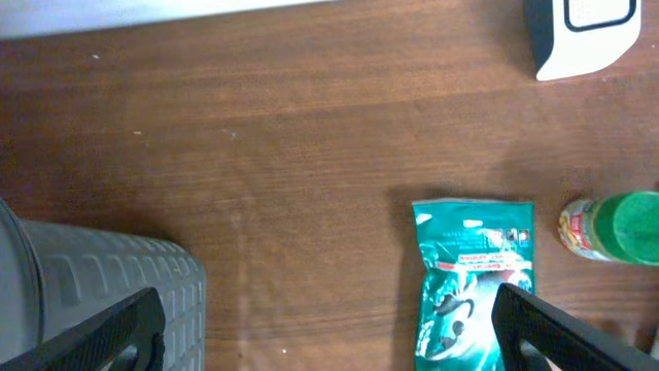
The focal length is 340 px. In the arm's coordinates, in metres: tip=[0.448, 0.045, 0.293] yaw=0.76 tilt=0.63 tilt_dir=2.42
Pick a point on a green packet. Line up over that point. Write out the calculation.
Green packet: pixel (475, 232)
Where the gripper would land: (346, 259)
Error right in the picture ≈ 0.136 m
Error up in the picture ≈ 0.030 m
Picture right, in the arm's axes = (cos(yaw), sin(yaw)) = (cos(0.76), sin(0.76)) = (0.725, 0.689)
Picture up, in the arm's axes = (-sin(yaw), cos(yaw)) = (-0.689, 0.725)
Move = error right × picture right + error up × picture up = 0.136 × (0.725, 0.689) + 0.030 × (-0.689, 0.725) = (0.078, 0.115) m
New position = tip + move = (0.448, 0.045) + (0.078, 0.115) = (0.526, 0.160) m
Length of the move = √(0.078² + 0.115²) = 0.139 m
Lined up to begin with (within 0.02 m)? 0.139 ≥ 0.02, so no
